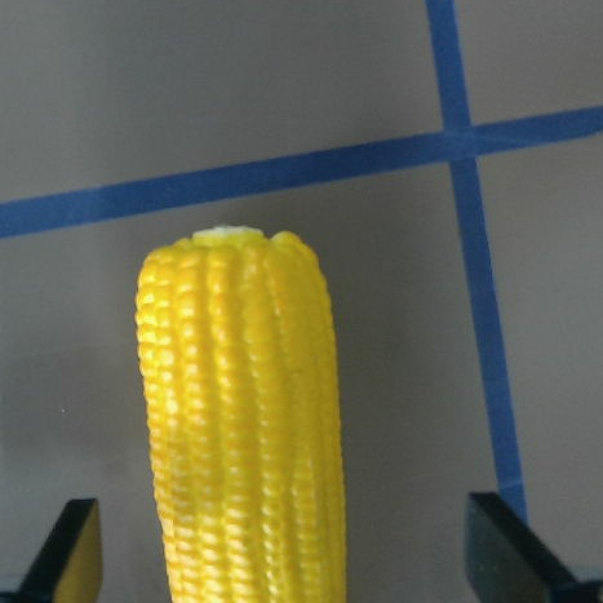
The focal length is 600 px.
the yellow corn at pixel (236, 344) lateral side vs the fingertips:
left
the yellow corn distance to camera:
137 millimetres
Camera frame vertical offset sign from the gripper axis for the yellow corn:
up
